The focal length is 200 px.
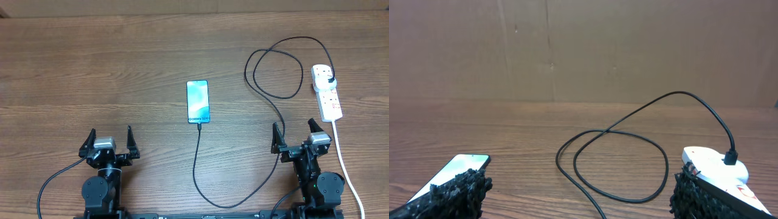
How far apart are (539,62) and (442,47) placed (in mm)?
324

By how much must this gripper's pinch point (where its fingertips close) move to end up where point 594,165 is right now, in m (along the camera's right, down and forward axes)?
(0.024, 0.072, 0.280)

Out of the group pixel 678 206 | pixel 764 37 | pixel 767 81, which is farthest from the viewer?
pixel 767 81

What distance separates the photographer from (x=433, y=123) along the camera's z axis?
0.546m

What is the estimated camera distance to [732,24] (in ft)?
1.637

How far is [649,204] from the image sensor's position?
0.293m

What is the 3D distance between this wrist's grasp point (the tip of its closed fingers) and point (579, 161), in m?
0.300

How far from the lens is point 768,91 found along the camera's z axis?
0.558 m

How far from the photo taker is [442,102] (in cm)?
67.3

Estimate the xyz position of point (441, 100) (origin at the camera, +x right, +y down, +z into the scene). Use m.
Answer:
(-0.504, -0.031, 0.703)

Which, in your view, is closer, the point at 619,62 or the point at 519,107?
the point at 619,62

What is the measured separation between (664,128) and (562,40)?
14.67 inches

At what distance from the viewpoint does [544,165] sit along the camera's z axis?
0.377m

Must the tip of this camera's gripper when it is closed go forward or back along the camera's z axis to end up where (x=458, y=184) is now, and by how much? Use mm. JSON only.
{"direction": "back", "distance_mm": 20}

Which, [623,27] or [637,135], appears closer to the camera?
[637,135]

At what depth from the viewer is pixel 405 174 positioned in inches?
14.44

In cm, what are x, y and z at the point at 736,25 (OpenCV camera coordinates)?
(39.7, -21.3, 49.9)

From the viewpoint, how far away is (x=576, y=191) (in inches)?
12.64

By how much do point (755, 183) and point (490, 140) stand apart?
52.2cm

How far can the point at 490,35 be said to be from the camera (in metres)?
0.599

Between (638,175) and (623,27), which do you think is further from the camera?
(623,27)

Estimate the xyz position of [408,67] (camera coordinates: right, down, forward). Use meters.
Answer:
(-0.602, -0.142, 0.680)

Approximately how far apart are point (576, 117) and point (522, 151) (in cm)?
19.0

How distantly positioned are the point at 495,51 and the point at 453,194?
24.70 inches

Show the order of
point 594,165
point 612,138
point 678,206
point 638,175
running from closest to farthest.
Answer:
1. point 678,206
2. point 638,175
3. point 594,165
4. point 612,138

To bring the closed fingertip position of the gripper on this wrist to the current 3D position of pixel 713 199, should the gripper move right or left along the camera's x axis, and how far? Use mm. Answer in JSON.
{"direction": "right", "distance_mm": 47}

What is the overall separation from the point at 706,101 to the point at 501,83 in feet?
2.144
